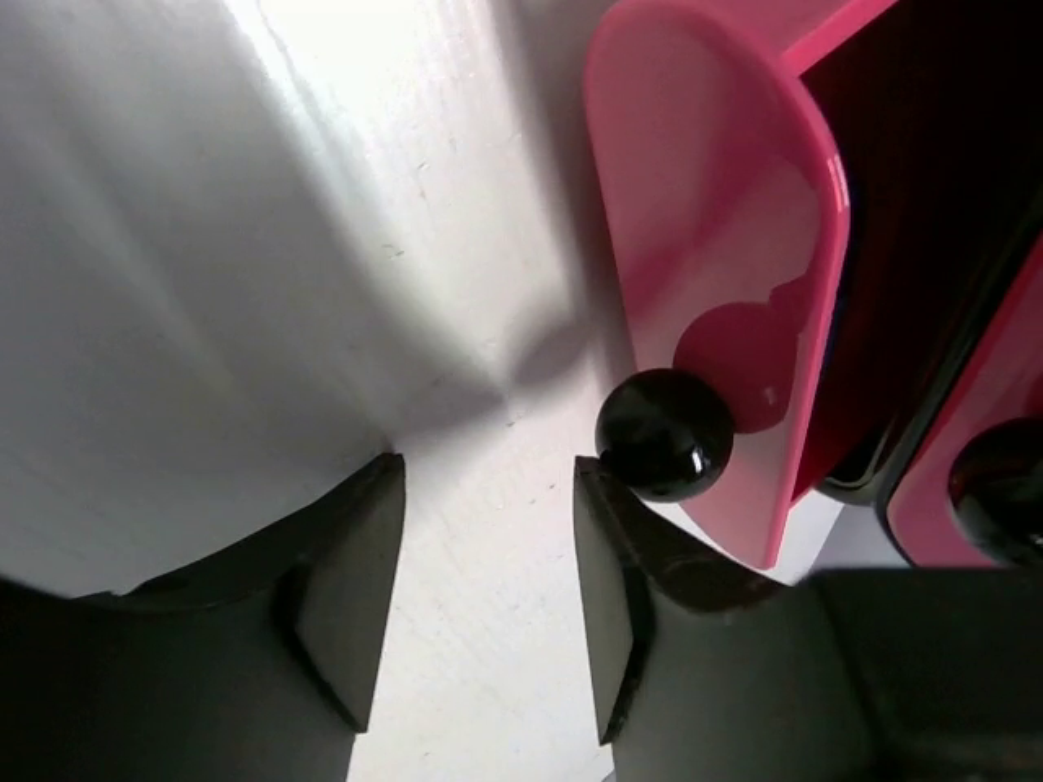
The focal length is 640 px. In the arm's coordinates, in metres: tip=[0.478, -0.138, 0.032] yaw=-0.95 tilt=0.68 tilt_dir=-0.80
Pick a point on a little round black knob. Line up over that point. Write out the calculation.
Little round black knob: at (664, 424)
Spot straight below the gripper: (452, 433)
Error right in the picture ≈ 0.023 m
Error up in the picture ≈ 0.025 m
Picture right, in the arm's axes = (cos(yaw), sin(yaw)) = (cos(-0.95), sin(-0.95)) = (0.582, -0.813)
Picture up, in the arm's axes = (-sin(yaw), cos(yaw)) = (0.813, 0.582)
Move = error right · picture right + error up · picture up = 0.023 · (0.582, -0.813) + 0.025 · (0.813, 0.582) = (0.034, -0.004) m
New position = tip + move = (0.478, -0.138) + (0.034, -0.004) = (0.512, -0.142) m
Length of the move = √(0.034² + (-0.004)²) = 0.034 m
Lined up already (within 0.02 m)? 0.034 ≥ 0.02, so no
